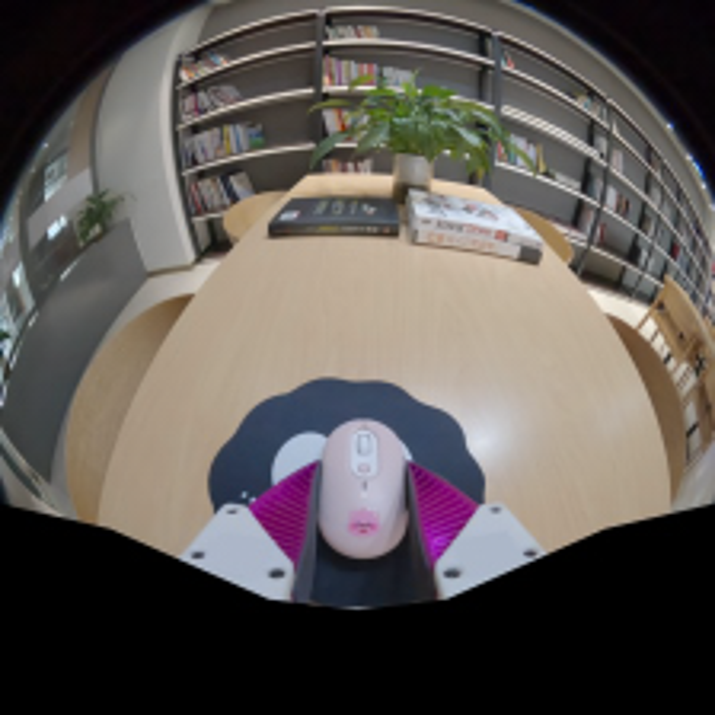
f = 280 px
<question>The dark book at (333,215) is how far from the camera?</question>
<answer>approx. 48.0 cm</answer>
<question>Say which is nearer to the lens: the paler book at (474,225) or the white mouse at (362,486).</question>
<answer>the white mouse</answer>
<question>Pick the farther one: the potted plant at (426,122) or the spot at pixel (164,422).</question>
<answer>the potted plant at (426,122)</answer>
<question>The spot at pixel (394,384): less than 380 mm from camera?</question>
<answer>yes</answer>
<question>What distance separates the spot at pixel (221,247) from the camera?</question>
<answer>approx. 219.9 cm</answer>
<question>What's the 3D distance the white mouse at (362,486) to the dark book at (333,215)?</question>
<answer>approx. 47.8 cm</answer>
